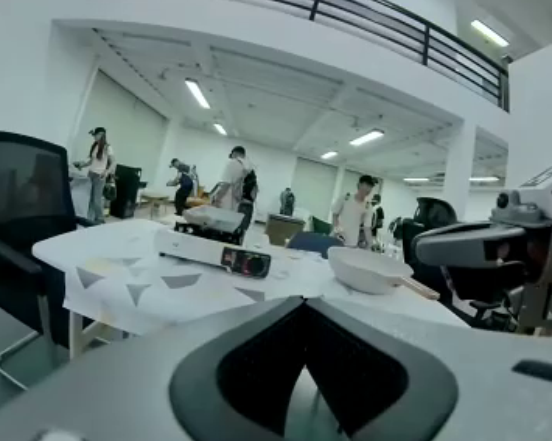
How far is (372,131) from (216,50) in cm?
274.3

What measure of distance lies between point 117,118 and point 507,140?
6571 millimetres

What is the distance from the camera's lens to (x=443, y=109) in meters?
2.11

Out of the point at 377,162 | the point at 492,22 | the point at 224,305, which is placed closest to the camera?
the point at 224,305

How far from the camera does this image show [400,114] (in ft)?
10.13

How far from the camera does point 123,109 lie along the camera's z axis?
3.96m

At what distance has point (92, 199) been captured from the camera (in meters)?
3.25

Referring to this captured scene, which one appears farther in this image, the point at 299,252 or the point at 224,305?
the point at 299,252

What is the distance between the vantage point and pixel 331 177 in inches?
212.73

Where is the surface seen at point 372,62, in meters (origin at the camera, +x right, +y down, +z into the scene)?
(0.992, -1.657, 1.991)

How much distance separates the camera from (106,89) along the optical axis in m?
3.29

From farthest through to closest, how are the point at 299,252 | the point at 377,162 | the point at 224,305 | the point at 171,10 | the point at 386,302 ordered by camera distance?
the point at 377,162, the point at 171,10, the point at 299,252, the point at 386,302, the point at 224,305

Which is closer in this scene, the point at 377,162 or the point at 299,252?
the point at 299,252

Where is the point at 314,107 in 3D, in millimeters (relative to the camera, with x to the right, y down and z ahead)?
(652, -1965, 3741)

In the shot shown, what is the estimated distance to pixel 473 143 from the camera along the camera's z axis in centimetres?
218.6

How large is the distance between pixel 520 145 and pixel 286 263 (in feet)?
11.31

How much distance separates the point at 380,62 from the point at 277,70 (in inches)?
56.41

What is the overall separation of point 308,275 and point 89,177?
150.19 inches

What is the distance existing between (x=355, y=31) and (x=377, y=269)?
108.03 inches

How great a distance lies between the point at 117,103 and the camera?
12.193 ft

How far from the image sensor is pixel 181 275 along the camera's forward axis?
58.3 cm

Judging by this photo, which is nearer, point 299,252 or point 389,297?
point 389,297

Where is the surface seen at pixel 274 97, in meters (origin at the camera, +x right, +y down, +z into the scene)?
(-0.067, -2.134, 3.723)
